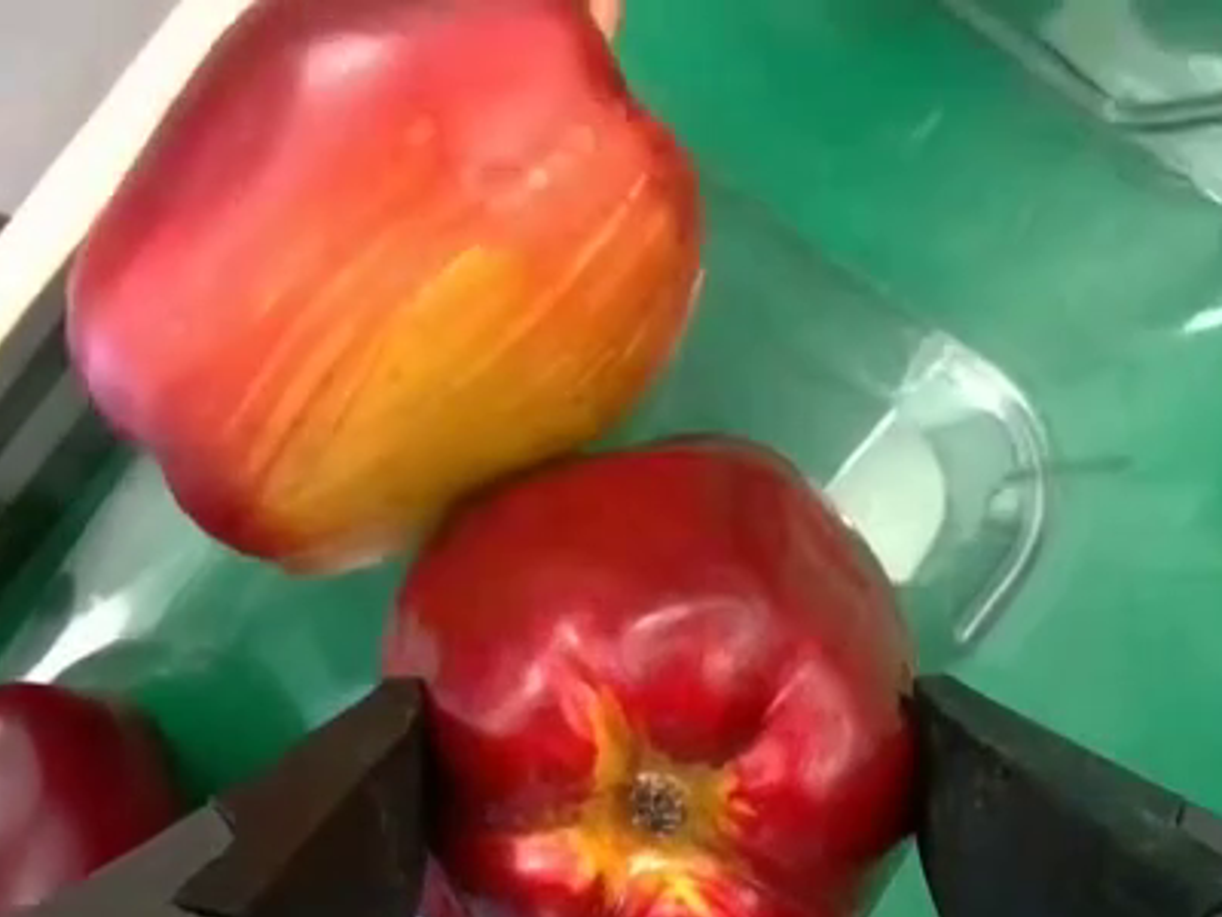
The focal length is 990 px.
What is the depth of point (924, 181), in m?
0.18
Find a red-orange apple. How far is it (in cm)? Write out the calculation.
Pixel: (377, 261)
Opposite edges: (124, 429), (624, 83)
Span in pixels = √((624 − 124)² + (429 − 83)²) = 608 px
Physical span ≈ 7.3 cm
Depth = focal length × physical span ÷ span in pixels = 990 × 7.3 ÷ 608 = 11.9 cm
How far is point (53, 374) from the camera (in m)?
0.18
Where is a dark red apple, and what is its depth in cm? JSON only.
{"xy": [649, 735], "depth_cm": 9.3}
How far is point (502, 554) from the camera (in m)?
0.10
